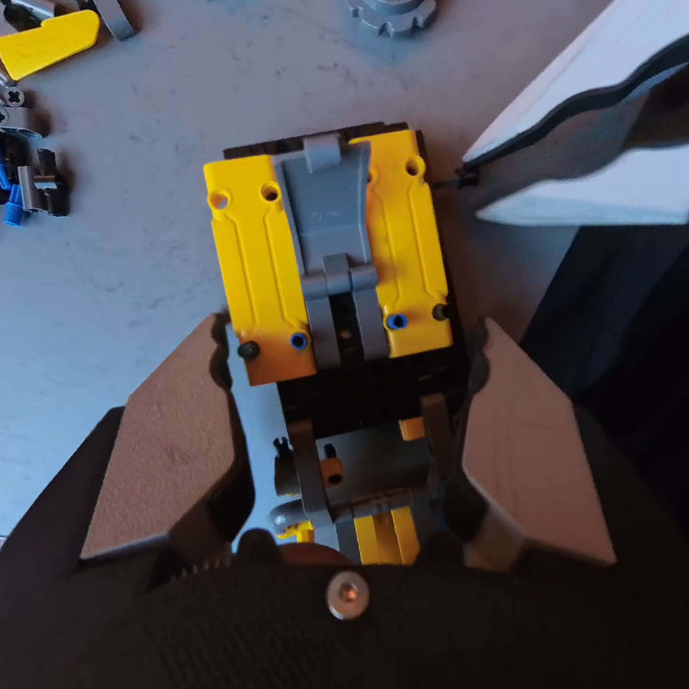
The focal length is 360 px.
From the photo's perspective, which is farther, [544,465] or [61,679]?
[544,465]

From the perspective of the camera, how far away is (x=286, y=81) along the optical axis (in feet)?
0.479

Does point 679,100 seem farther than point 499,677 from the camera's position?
Yes

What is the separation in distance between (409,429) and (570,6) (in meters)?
0.184

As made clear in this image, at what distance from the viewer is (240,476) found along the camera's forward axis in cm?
7.1

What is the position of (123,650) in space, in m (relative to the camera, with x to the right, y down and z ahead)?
(-0.028, 0.038, 0.045)

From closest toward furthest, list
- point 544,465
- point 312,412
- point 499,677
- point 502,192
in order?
point 499,677
point 544,465
point 312,412
point 502,192

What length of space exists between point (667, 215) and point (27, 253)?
0.755 feet

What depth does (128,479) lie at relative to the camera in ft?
0.230

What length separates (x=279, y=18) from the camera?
0.144 metres

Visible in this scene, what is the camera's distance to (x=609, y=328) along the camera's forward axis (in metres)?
0.237

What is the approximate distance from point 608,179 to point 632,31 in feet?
0.126

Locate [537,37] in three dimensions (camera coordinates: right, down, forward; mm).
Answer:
(80, -126, 146)

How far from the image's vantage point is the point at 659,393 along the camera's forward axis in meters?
0.202

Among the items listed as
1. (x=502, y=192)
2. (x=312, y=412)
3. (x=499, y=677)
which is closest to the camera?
(x=499, y=677)

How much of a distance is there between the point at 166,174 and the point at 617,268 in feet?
0.905

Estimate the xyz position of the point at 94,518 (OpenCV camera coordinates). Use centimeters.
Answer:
(-4.4, 3.1, 6.4)

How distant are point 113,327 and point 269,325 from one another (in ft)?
0.257

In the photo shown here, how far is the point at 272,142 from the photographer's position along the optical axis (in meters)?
0.122

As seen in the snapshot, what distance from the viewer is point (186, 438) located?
7.9cm

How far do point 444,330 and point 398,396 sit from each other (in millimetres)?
28

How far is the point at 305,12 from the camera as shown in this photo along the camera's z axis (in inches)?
5.68

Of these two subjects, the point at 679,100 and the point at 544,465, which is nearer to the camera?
the point at 544,465
